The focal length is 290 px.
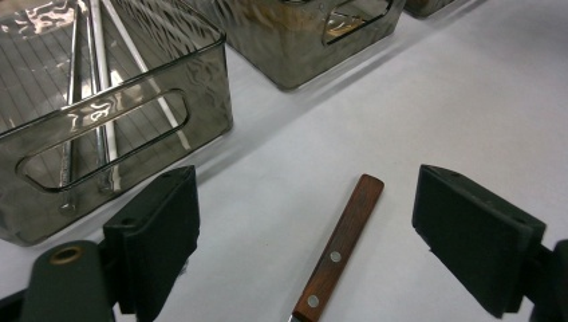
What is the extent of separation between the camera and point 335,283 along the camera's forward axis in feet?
0.511

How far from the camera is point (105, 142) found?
0.660 ft

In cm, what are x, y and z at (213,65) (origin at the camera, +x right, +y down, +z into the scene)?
(-4.0, -5.4, 16.4)

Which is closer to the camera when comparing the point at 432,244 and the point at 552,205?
the point at 432,244

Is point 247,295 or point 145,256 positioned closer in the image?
point 145,256

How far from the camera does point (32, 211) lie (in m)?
0.148

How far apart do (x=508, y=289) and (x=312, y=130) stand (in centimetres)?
16.9

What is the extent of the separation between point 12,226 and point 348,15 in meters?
0.320

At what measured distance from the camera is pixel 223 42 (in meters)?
0.159

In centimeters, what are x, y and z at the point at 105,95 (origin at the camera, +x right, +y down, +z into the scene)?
(-8.2, -3.0, 13.2)

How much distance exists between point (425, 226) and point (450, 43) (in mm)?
273

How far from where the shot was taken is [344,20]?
298mm

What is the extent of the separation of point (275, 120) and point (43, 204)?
0.152 metres

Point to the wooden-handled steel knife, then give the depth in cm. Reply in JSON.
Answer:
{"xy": [339, 252], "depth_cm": 16.4}

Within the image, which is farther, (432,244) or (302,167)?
(302,167)

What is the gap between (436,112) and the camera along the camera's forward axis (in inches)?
9.38

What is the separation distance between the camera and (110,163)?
0.163 metres

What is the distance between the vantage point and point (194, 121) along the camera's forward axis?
0.185 m
